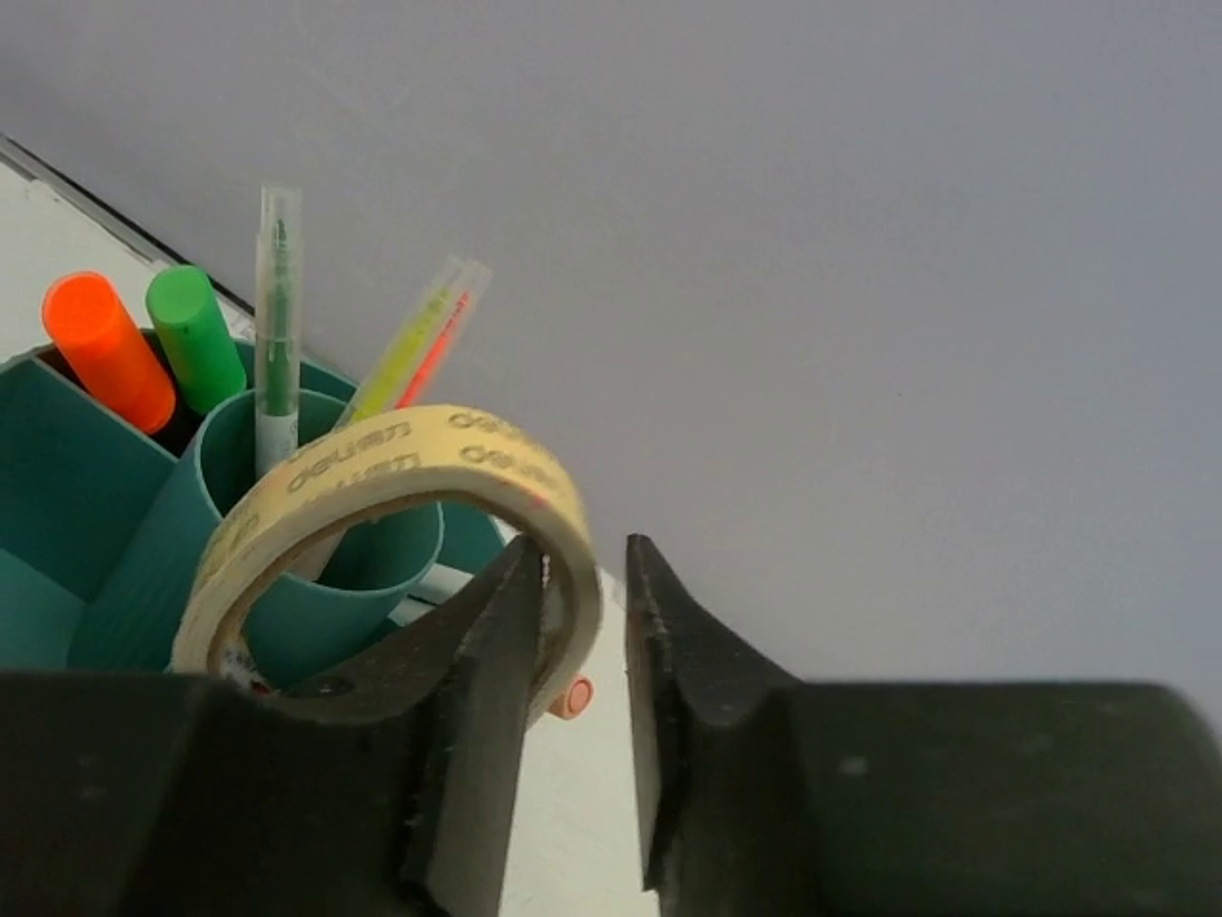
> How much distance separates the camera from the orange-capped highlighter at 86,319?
The depth is 17.1 centimeters.
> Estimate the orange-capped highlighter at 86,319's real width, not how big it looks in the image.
Around 1.7 centimeters, I'd say.
